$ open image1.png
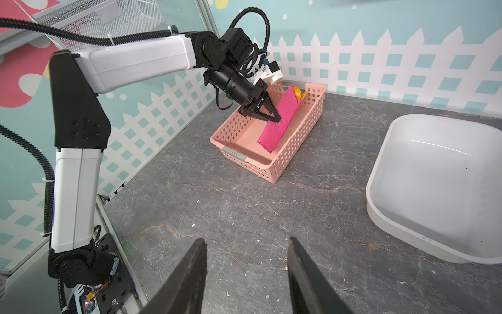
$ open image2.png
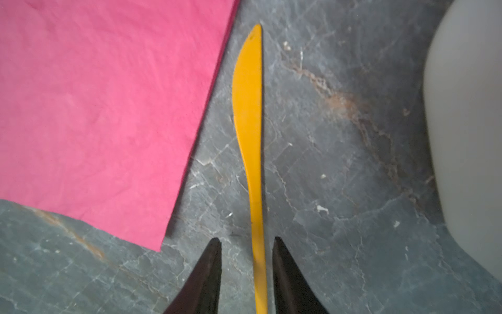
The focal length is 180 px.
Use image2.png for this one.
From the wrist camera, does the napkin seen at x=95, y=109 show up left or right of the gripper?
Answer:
Left
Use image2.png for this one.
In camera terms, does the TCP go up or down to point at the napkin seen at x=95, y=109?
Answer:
Up
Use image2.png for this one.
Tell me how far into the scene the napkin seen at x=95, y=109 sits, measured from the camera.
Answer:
Approximately 0.085 m
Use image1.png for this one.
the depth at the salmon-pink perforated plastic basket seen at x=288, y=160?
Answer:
Approximately 0.446 m
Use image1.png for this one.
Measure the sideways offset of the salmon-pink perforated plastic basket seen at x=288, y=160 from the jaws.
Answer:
0.109 m to the right
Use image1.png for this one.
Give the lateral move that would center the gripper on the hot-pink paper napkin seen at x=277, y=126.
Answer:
0.087 m to the right
